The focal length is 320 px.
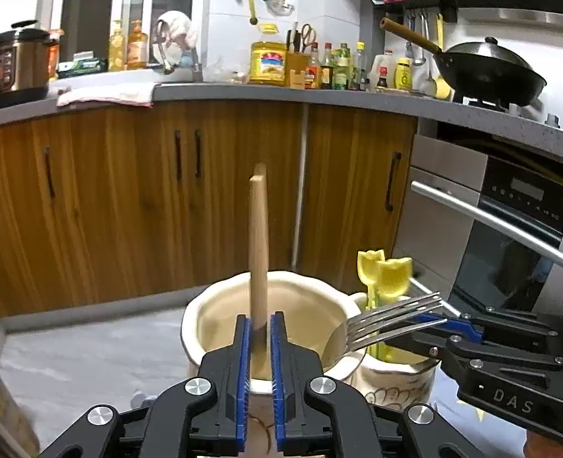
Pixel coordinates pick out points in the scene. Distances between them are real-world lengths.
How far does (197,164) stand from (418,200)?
64.2 centimetres

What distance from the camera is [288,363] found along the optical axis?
87 millimetres

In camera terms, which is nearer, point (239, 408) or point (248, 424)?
point (239, 408)

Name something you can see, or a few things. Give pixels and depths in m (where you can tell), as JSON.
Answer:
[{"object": "cream pot", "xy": [210, 319], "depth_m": 0.147}, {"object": "wooden handle", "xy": [258, 247]}]

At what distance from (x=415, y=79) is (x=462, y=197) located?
2.883ft

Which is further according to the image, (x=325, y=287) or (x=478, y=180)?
(x=478, y=180)

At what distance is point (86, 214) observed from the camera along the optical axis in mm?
829

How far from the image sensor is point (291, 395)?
75 millimetres

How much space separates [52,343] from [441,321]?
3.814 ft

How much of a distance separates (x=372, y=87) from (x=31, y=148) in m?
1.284

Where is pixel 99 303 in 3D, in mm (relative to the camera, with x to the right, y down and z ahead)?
(-632, 254, 954)

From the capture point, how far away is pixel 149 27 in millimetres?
1224

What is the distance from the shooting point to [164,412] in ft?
0.205

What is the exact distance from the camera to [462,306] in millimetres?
591

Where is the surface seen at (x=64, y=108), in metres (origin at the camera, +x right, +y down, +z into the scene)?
(-0.579, -0.337, 0.666)

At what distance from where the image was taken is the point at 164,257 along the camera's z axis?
1.010 metres

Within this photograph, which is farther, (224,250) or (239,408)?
(224,250)

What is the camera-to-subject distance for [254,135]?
0.991 metres
